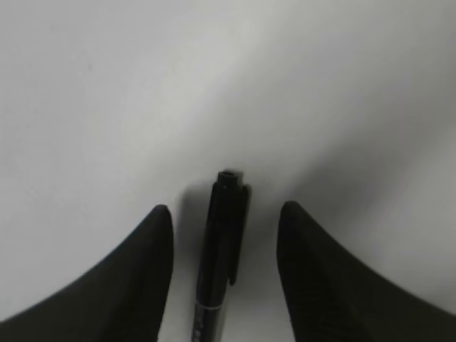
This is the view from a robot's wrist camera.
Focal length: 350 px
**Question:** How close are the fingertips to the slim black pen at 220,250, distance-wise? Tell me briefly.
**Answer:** The straight-line distance between the gripper tips and the slim black pen at 220,250 is 12mm.

